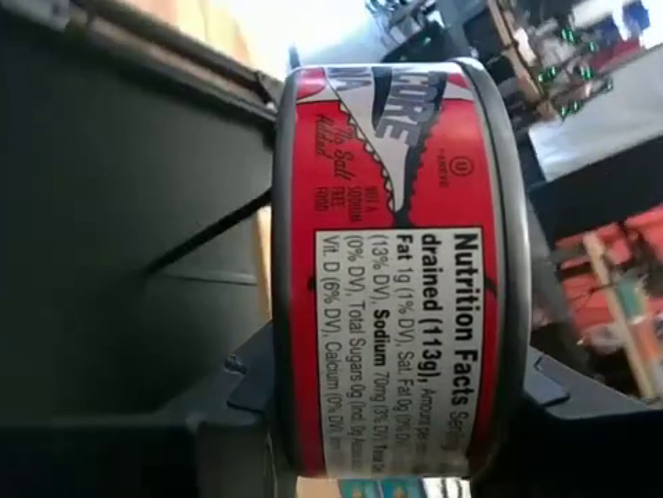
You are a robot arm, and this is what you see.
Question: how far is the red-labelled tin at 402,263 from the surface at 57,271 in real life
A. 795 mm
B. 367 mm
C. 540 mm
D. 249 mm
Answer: B

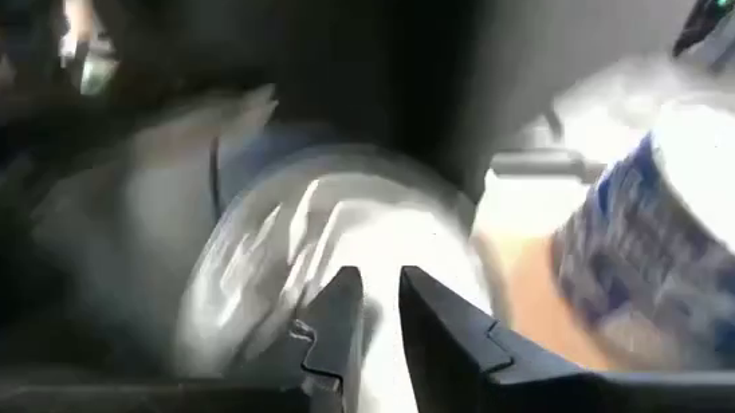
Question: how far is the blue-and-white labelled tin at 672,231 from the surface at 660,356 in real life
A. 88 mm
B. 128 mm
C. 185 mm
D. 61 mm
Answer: D

